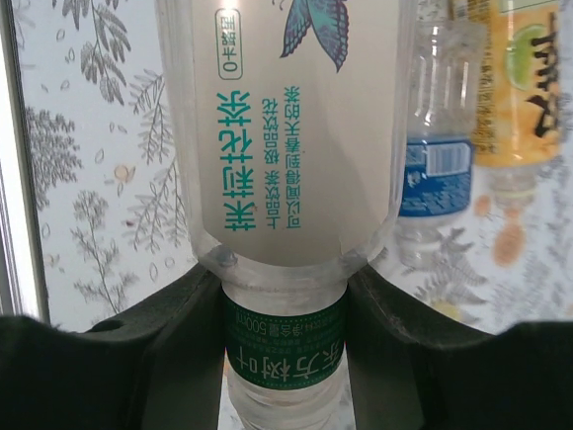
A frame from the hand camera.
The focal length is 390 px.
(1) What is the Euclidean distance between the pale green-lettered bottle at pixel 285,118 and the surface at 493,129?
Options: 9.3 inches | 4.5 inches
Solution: 9.3 inches
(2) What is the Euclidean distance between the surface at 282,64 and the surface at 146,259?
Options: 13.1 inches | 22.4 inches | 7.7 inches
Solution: 7.7 inches
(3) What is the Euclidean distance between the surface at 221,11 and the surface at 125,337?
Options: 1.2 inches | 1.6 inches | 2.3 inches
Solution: 2.3 inches
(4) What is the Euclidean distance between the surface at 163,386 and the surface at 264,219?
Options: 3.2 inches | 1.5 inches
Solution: 1.5 inches
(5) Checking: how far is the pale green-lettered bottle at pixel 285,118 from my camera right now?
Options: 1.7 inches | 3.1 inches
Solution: 3.1 inches
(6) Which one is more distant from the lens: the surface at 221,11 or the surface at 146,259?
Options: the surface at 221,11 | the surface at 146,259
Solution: the surface at 146,259
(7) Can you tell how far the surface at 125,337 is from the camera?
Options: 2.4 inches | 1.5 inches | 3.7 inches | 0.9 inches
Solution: 2.4 inches
